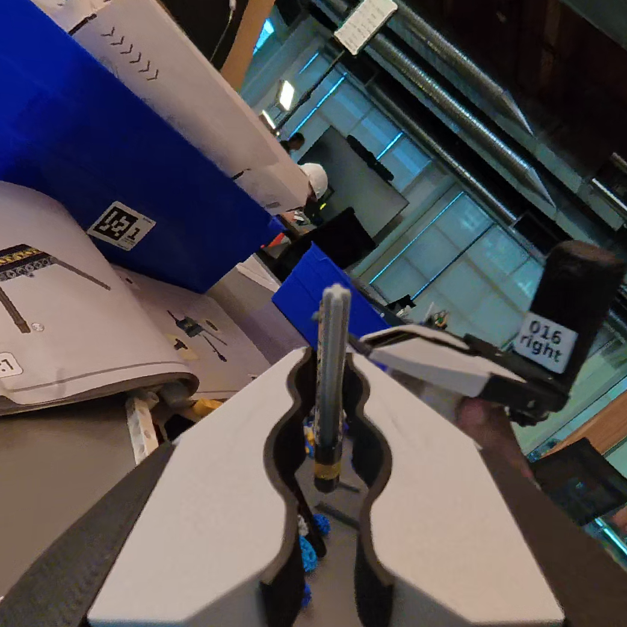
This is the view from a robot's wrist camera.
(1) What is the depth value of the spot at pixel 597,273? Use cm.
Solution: ~28.9 centimeters
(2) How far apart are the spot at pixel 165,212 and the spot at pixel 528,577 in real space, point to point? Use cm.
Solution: ~34.5 centimeters
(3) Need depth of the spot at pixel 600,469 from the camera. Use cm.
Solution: ~224.9 centimeters
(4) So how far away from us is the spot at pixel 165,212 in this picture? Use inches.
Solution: ~14.3 inches
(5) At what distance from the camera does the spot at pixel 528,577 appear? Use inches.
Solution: ~2.5 inches
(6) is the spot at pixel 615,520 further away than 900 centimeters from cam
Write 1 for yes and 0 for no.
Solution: 0
